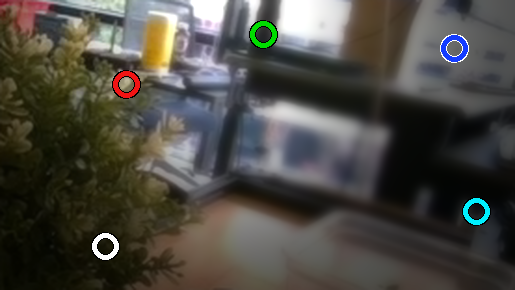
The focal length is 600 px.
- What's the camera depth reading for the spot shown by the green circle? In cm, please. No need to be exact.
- 124 cm
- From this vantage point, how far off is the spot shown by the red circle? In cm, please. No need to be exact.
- 29 cm
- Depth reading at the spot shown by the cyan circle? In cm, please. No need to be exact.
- 106 cm
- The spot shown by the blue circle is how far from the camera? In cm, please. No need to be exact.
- 251 cm
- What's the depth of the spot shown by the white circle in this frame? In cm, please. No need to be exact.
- 26 cm
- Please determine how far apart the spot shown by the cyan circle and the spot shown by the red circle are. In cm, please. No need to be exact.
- 89 cm
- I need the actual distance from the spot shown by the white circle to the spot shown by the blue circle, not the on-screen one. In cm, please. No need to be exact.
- 242 cm
